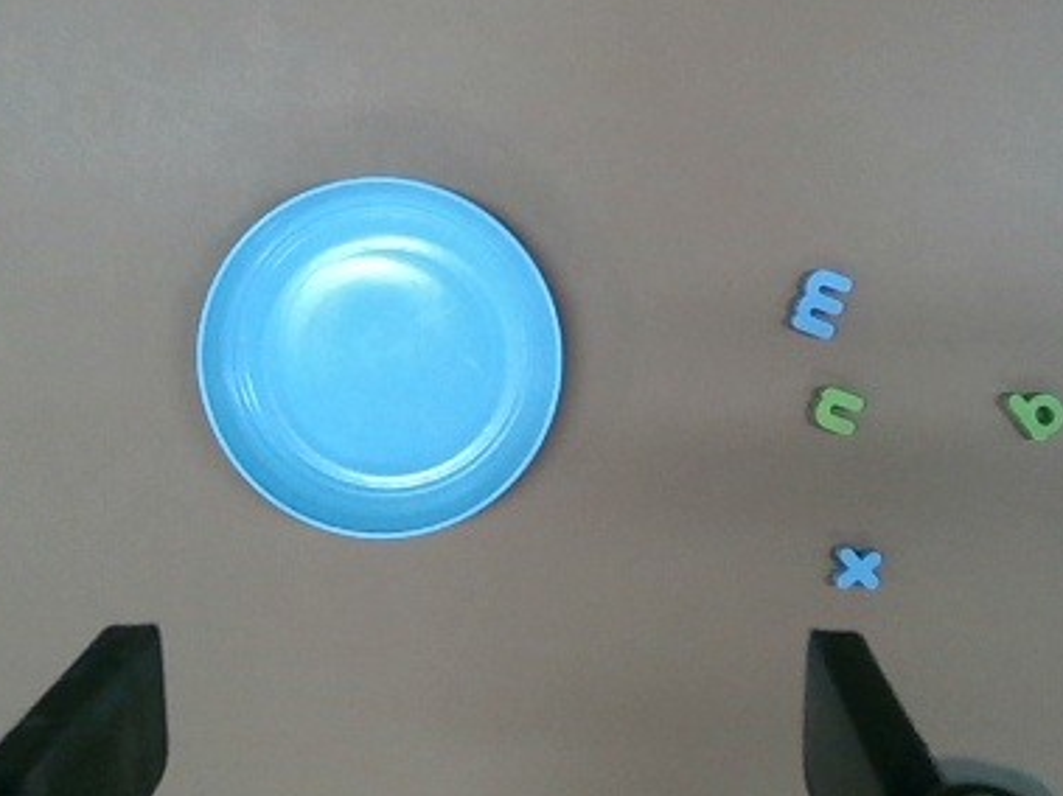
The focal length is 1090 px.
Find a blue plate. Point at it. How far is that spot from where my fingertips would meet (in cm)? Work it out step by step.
Where the fingertips would meet: at (484, 691), depth ~ 16.4 cm
Blue plate: at (380, 351), depth ~ 61.2 cm
Ahead = object depth - fingertip depth = 61.2 - 16.4 = 44.8 cm
Right of the fingertips ~ -8.7 cm
Down from the fingertips ~ -2.3 cm
Straight-line distance = sqrt(ahead**2 + right**2 + down**2) = sqrt(44.8**2 + (-8.7)**2 + (-2.3)**2) = 45.7 cm
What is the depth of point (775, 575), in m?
0.630
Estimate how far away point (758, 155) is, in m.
0.613
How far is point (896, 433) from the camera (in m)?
0.625
